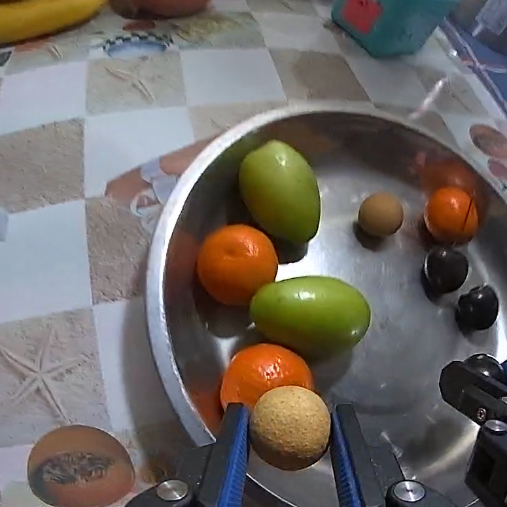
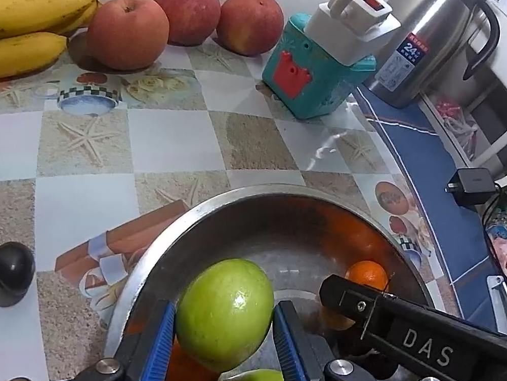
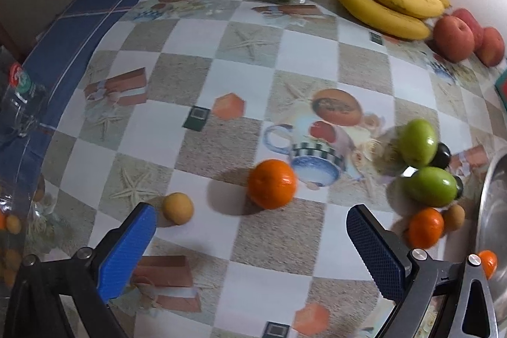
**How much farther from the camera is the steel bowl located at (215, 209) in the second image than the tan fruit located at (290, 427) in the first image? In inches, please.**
2.6

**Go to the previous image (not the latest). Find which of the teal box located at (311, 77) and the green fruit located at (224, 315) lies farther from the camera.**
teal box

